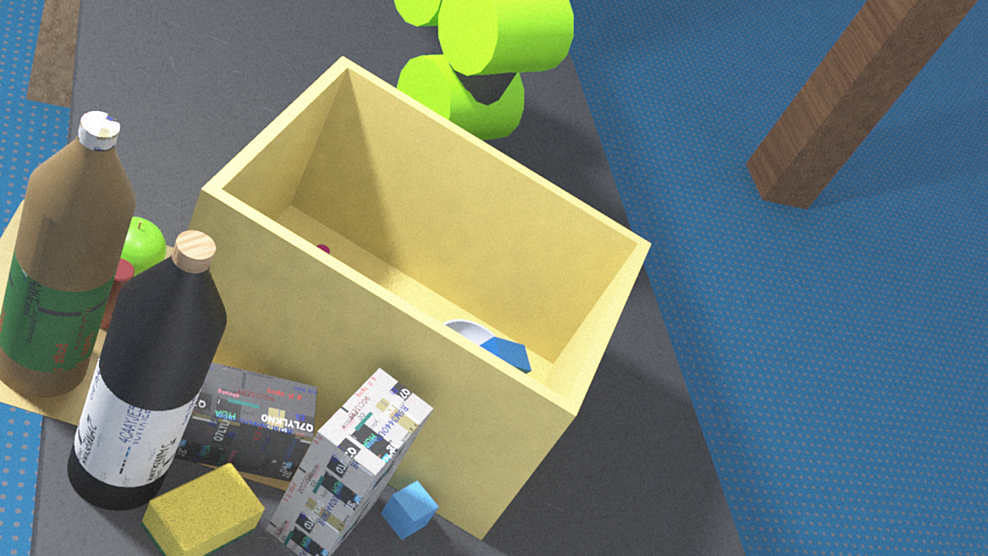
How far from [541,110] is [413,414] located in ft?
2.775

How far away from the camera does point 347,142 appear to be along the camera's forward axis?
1.361 meters

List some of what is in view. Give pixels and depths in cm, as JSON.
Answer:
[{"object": "box", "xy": [250, 423], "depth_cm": 110.8}, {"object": "bottle", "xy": [65, 262], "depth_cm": 99.9}]

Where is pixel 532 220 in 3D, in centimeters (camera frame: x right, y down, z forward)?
(4.3, -6.5, 133.5)

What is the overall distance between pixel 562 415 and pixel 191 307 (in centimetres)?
35.7

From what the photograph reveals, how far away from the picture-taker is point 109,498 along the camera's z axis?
106.3 centimetres

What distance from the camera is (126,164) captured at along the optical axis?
138.1 cm

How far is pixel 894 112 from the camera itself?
4585 mm

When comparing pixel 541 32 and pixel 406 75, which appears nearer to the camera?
pixel 541 32

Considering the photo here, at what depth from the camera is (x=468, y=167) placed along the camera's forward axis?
4.343ft

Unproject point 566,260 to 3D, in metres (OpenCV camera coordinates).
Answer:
(0.082, -0.020, 1.350)

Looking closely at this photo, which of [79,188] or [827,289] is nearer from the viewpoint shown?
[79,188]

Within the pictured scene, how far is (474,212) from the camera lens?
1356mm

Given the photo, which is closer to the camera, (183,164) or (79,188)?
(79,188)

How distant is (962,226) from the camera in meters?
4.177

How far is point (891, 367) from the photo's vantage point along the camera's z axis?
340.8cm

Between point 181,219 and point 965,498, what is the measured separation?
248.5 cm

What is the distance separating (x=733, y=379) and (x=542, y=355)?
1.738m
